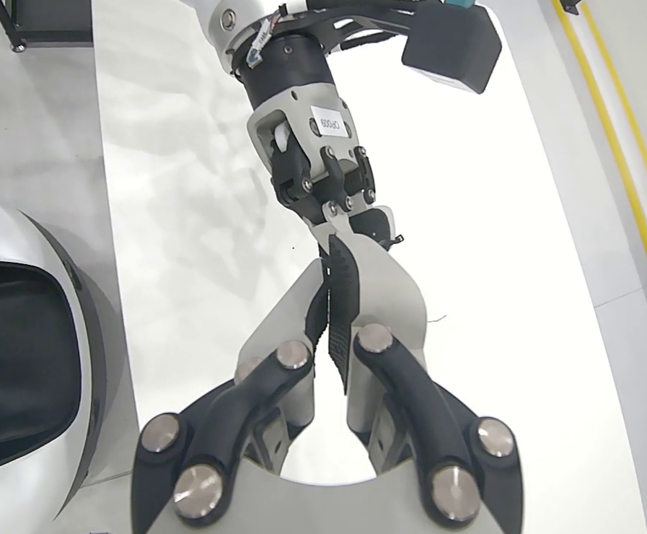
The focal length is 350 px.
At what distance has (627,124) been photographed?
1419 millimetres

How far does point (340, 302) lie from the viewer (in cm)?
10.6

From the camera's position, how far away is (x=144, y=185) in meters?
0.317

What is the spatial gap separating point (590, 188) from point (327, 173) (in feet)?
5.148

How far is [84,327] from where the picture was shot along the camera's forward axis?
0.578 meters

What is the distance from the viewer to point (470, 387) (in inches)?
15.81

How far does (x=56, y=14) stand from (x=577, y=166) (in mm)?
1792

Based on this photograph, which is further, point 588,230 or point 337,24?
point 588,230

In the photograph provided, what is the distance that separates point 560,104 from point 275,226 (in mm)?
1578

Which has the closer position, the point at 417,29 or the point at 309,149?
the point at 417,29

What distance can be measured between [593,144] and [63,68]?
188.6 cm

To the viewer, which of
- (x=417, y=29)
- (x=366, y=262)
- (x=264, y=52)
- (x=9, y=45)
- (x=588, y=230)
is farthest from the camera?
(x=588, y=230)

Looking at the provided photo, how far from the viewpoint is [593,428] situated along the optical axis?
1.500 feet

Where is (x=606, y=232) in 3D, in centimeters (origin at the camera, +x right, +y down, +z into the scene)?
(112.1, -12.4, 131.1)

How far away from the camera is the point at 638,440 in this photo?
1.205 m

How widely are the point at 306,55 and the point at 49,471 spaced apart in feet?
2.023

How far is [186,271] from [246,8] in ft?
0.713

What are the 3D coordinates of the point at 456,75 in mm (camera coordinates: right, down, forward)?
(62, -89, 155)

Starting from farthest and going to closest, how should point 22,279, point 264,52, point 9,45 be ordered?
point 9,45 → point 22,279 → point 264,52

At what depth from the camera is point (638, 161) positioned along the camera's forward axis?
1399mm

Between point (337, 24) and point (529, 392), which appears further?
point (529, 392)

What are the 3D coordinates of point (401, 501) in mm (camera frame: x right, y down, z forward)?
(13, 40, 61)

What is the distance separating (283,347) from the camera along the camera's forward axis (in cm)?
8.6
